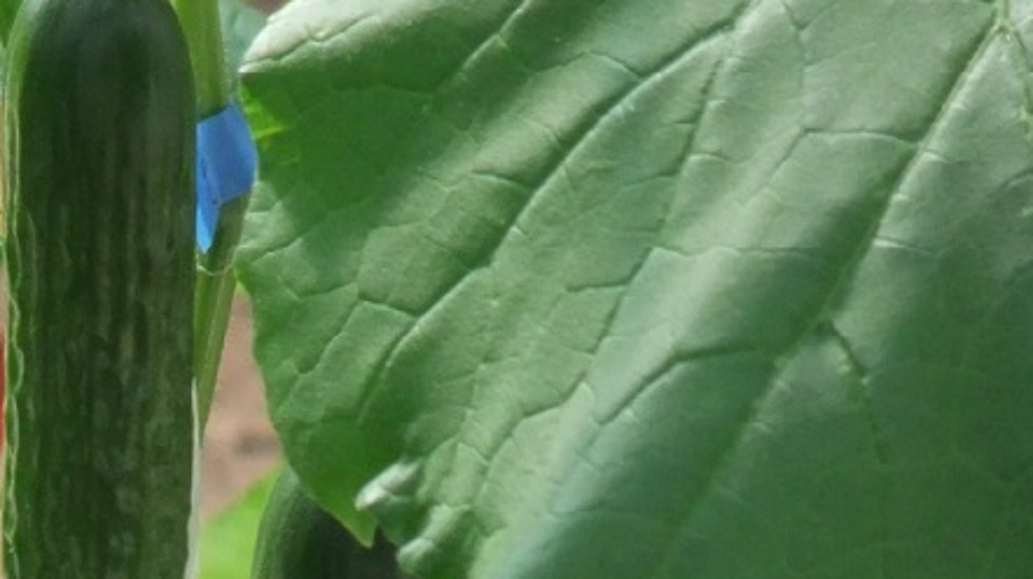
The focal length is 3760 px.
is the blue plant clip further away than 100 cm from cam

No.

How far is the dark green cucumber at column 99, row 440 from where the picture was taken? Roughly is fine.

62 cm.

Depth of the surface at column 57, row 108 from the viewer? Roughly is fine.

61 cm.

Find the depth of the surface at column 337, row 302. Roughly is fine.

61 cm.

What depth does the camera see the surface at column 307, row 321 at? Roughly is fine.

61 cm.

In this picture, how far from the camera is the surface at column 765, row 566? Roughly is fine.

57 cm.

